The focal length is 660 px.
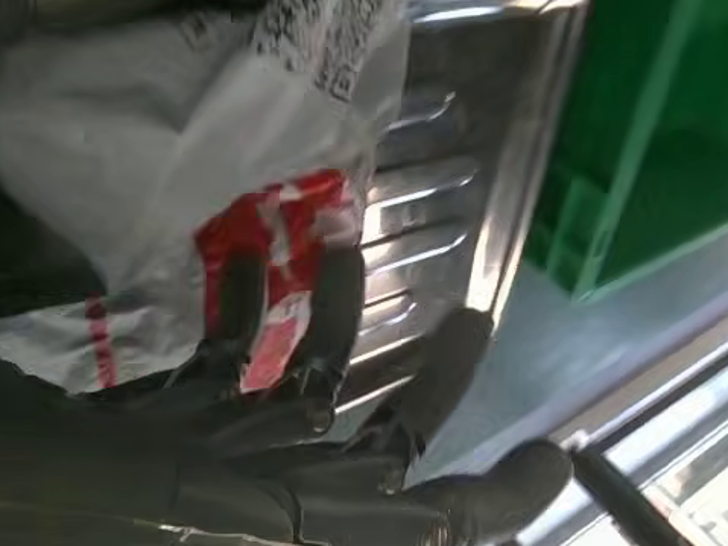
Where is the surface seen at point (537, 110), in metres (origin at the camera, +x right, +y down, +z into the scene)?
(0.087, -0.082, 0.329)

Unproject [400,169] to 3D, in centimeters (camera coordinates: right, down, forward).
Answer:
(1.7, -4.8, 30.9)

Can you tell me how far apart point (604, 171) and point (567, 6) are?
11.1cm

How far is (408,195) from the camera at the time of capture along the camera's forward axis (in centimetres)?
32.3

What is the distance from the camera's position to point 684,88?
53.6 centimetres

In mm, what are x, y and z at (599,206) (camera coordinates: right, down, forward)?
(140, -40, 385)

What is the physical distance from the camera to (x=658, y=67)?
1.080 ft

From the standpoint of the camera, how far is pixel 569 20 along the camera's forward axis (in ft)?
0.99

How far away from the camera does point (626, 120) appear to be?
0.35 metres

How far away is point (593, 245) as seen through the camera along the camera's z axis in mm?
404

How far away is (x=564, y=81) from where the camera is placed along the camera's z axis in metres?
0.33

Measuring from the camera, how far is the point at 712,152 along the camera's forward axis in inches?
21.42

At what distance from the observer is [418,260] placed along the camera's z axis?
35.7 cm
